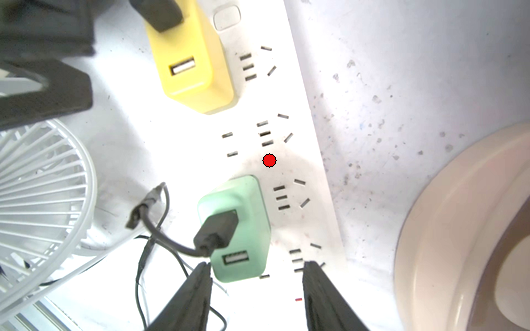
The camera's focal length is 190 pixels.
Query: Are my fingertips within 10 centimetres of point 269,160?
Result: Yes
